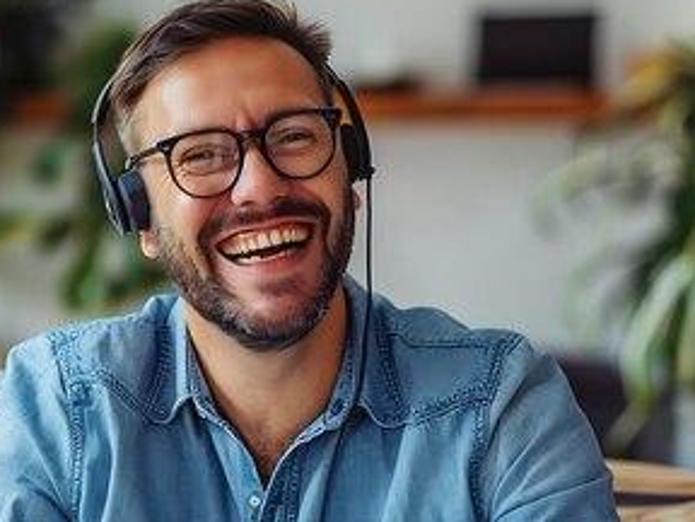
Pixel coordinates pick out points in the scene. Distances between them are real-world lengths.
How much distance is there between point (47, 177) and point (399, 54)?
743 millimetres

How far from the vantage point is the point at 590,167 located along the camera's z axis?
2.83 metres

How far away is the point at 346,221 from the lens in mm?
1327

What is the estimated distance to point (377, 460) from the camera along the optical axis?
1.41m

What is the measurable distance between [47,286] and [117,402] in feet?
6.97

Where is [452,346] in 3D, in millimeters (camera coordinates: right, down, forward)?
(90, 74, 1445)

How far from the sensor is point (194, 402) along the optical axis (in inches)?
56.3

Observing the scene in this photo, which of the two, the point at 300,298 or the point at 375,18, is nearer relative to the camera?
the point at 300,298

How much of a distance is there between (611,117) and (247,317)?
5.81 feet

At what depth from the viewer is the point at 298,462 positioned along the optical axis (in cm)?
141

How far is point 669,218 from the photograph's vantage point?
2.82 m

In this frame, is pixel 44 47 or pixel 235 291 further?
pixel 44 47

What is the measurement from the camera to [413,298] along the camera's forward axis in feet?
11.2

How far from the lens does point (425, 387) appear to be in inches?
55.8

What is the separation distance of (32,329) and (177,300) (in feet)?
6.70

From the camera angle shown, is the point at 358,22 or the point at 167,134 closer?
the point at 167,134

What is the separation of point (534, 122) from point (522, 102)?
0.18 meters

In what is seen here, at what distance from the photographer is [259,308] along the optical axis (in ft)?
4.27

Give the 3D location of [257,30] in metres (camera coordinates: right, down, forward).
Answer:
(-0.07, -0.18, 1.33)

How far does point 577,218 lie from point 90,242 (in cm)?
97

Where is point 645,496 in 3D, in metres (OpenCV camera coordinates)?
(0.32, 0.25, 1.81)
